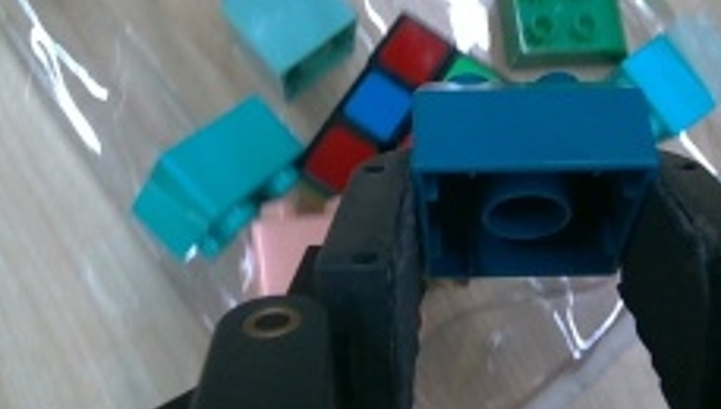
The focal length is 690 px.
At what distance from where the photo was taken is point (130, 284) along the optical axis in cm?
23.1

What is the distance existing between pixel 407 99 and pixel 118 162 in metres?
0.105

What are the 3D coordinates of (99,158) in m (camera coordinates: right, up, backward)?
(-0.083, 0.015, -0.236)

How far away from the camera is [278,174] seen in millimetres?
173

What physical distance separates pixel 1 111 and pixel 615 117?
0.688 ft

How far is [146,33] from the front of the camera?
9.51 inches

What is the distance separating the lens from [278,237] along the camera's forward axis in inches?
6.41

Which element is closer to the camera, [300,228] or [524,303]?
[300,228]

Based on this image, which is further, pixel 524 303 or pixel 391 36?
pixel 524 303

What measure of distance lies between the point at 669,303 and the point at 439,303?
158 millimetres

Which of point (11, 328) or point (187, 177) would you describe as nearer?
point (187, 177)

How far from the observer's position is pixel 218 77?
0.241m

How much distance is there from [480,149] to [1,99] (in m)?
0.198

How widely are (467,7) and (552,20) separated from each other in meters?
0.035

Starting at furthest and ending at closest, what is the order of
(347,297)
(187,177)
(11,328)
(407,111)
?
(11,328) → (407,111) → (187,177) → (347,297)

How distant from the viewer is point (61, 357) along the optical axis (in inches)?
8.97

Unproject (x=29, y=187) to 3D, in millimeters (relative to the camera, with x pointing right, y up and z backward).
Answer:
(-102, 6, -234)

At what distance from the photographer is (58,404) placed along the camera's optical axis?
0.741 ft

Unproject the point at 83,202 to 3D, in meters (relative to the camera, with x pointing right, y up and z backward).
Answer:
(-0.086, 0.001, -0.234)

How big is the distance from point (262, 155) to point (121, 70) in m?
0.094

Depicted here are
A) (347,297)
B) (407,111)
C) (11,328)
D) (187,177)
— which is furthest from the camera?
(11,328)

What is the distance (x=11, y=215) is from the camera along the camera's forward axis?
232mm

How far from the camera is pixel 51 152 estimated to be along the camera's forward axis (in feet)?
0.772
